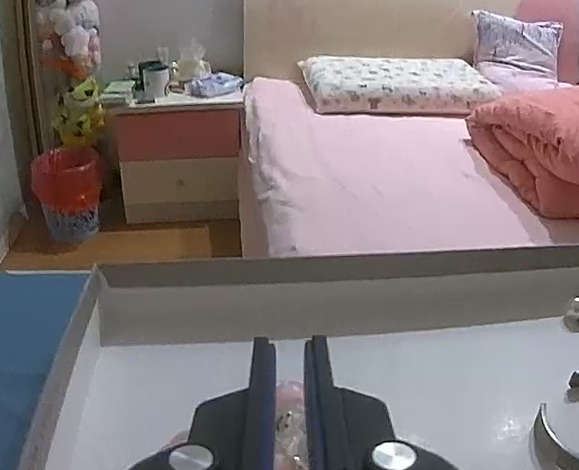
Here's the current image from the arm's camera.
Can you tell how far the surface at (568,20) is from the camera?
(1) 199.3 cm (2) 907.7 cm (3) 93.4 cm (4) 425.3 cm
(1) 199.3 cm
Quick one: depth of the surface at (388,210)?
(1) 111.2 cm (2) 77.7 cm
(1) 111.2 cm
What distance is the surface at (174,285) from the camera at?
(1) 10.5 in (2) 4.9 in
(1) 10.5 in
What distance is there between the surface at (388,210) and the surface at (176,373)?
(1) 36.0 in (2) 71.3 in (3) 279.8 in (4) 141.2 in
(1) 36.0 in
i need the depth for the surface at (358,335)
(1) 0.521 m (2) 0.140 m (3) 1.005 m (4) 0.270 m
(4) 0.270 m
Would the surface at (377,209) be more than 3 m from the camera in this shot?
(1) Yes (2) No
(2) No
